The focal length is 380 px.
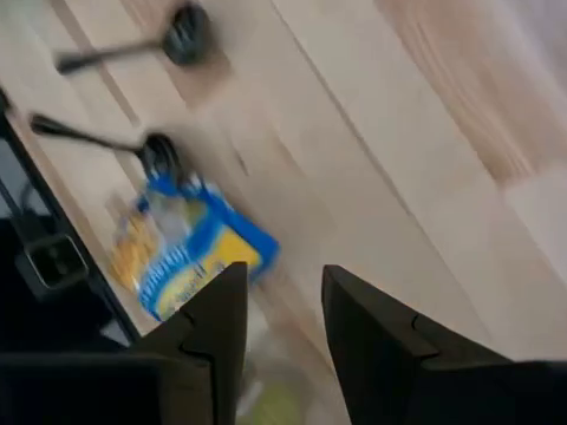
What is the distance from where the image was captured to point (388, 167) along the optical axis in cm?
22.8

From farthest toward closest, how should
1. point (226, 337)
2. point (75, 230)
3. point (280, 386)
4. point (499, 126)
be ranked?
point (75, 230) > point (280, 386) > point (499, 126) > point (226, 337)

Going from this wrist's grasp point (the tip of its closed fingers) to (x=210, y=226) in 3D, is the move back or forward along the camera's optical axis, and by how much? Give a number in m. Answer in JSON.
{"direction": "forward", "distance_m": 0.130}

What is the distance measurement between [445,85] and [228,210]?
0.452ft

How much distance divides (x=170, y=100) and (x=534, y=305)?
0.261m

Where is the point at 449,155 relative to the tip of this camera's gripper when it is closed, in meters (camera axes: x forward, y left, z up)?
(0.104, -0.087, 0.050)

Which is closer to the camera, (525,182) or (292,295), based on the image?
(525,182)

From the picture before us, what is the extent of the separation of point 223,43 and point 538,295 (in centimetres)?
23.5

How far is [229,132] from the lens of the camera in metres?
0.264

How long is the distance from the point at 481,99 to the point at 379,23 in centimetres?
6.6

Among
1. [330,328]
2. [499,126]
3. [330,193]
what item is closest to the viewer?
[330,328]

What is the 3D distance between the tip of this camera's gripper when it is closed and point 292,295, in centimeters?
17.3

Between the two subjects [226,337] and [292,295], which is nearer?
[226,337]

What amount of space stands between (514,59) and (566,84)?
25 mm

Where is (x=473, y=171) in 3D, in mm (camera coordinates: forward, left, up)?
(211, -99, 21)

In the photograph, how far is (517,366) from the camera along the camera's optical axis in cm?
4.1

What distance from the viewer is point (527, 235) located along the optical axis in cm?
20.9

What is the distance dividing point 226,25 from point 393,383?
0.239 metres

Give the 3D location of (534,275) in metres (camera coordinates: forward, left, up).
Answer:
(0.213, -0.131, -0.033)

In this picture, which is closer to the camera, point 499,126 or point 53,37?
point 499,126

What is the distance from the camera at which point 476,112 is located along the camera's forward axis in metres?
0.204

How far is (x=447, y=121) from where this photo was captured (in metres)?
0.210

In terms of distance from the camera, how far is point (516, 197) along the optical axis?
8.13 inches

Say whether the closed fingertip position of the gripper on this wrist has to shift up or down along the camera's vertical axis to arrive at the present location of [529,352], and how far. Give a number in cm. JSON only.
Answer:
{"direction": "down", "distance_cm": 5.9}

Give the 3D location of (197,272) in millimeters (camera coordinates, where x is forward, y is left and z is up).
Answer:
(247, 56, -39)

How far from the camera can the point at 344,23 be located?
21.7 cm

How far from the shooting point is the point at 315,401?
0.915ft
